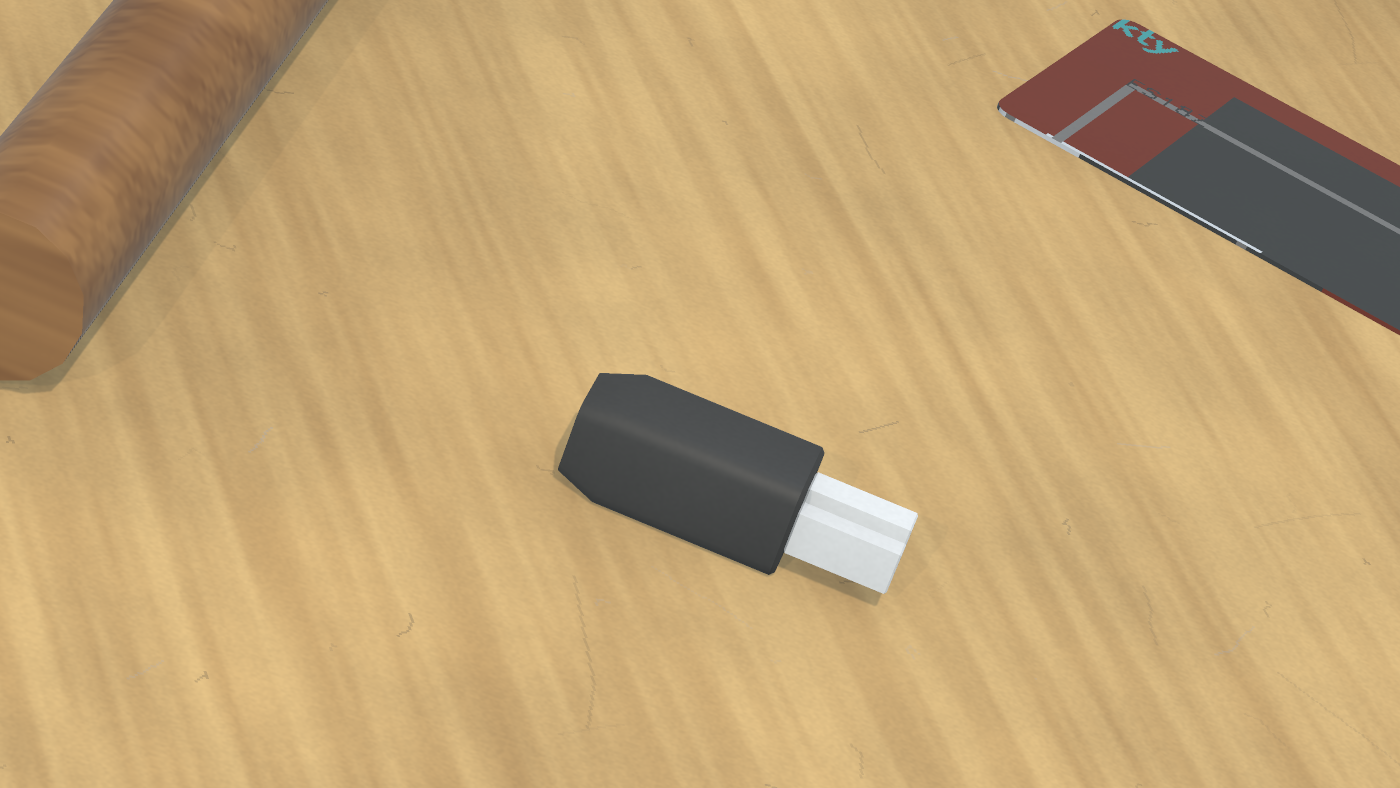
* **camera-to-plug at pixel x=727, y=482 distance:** 65.0 cm
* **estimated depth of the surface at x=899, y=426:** 70.0 cm
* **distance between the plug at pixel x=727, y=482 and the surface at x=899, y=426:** 5.7 cm
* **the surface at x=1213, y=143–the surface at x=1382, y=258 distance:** 3.6 cm
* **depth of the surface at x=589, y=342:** 69.3 cm
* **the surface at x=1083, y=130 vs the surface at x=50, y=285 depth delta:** 17.0 cm
